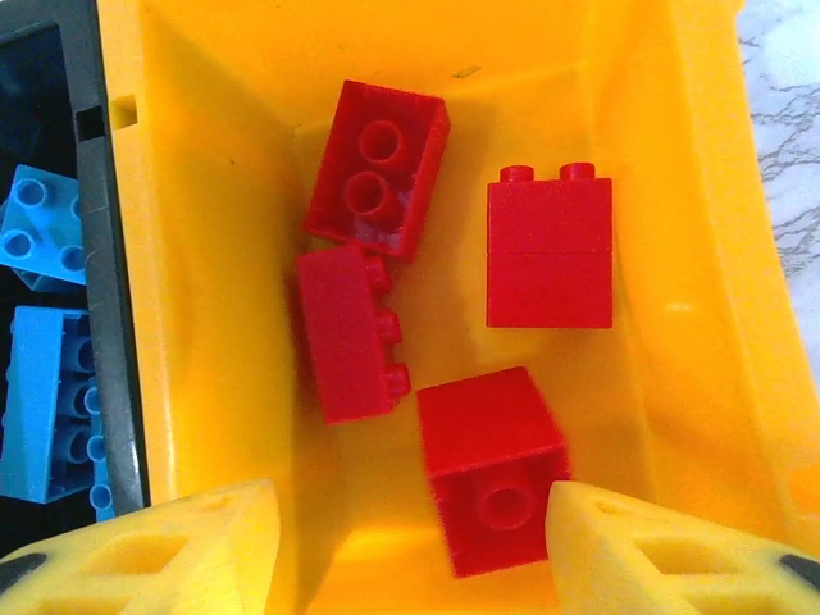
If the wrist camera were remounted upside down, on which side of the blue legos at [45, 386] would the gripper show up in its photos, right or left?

left

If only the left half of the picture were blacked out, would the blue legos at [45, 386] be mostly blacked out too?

yes

